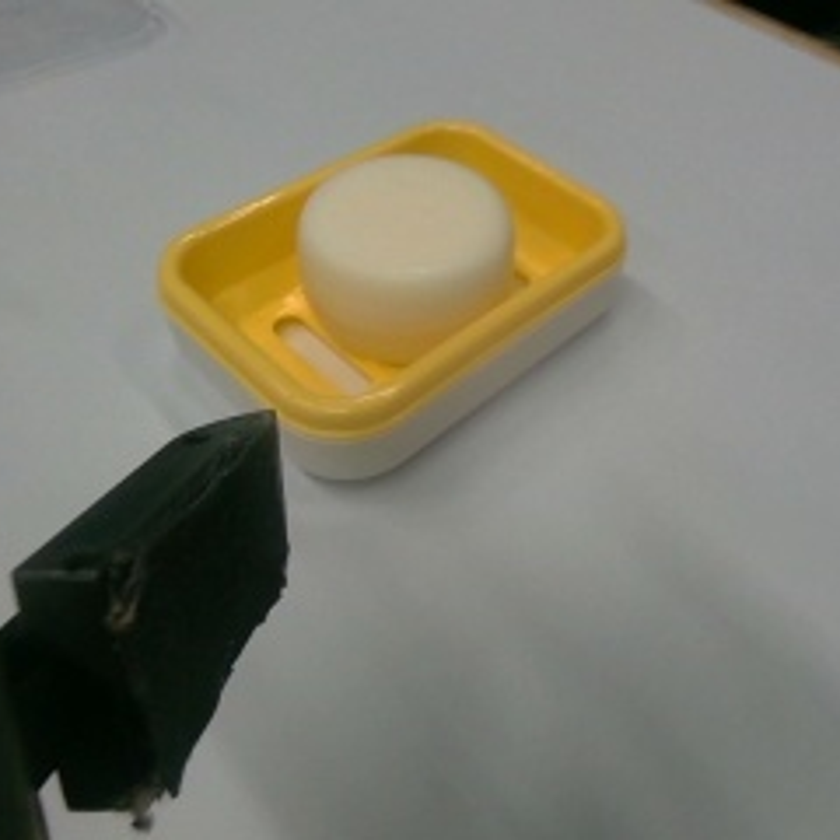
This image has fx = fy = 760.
The distance between the camera and the round cream soap bar comes out to 8.6 inches.
From the image, the width of the round cream soap bar is estimated at 2.6 inches.
